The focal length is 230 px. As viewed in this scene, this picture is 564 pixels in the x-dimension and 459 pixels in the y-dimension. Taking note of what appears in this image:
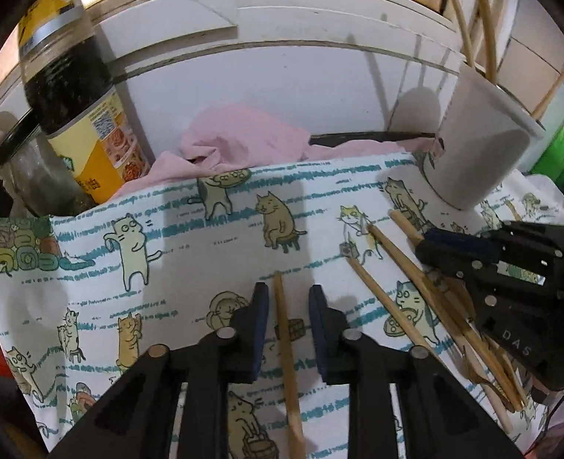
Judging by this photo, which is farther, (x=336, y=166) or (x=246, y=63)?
(x=336, y=166)

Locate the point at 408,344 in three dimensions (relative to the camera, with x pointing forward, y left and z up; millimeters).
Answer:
(110, -77, -70)

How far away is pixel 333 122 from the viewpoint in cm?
20.0

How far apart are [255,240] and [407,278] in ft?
0.340

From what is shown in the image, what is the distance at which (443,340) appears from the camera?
10.9 cm

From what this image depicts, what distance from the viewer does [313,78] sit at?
15.9 cm

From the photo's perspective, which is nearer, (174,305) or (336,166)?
(174,305)

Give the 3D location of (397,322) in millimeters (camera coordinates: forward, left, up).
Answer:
(118, -70, -57)

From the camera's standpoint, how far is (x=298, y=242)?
145mm

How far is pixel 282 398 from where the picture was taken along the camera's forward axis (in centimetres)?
9.6

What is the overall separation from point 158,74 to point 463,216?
0.282 meters

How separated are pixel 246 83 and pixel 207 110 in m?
0.038

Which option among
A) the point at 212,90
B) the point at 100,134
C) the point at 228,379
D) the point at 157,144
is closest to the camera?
the point at 228,379

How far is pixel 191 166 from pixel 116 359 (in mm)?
133

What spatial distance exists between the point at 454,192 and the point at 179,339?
9.17 inches

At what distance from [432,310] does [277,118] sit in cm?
18.5

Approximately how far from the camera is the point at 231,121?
154 millimetres

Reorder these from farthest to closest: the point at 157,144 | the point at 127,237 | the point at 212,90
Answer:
the point at 157,144, the point at 212,90, the point at 127,237

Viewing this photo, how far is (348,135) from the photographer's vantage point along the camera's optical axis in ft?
0.693

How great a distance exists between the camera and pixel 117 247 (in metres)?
0.125

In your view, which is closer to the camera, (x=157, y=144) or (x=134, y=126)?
(x=134, y=126)

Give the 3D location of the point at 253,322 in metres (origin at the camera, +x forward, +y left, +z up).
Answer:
(0.088, 0.012, -0.038)

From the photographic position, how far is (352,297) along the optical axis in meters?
0.127
